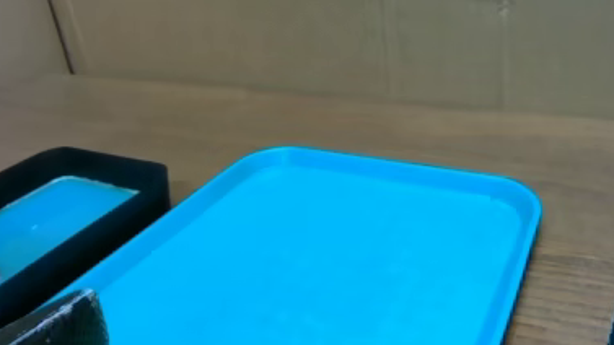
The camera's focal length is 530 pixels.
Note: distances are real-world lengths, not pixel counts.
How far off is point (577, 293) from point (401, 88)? 38.1 centimetres
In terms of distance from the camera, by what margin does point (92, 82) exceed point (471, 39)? 37.7 centimetres
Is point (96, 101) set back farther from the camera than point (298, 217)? yep
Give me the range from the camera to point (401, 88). 66.4 centimetres
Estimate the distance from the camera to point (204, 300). 39.5 centimetres
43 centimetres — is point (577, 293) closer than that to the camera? yep
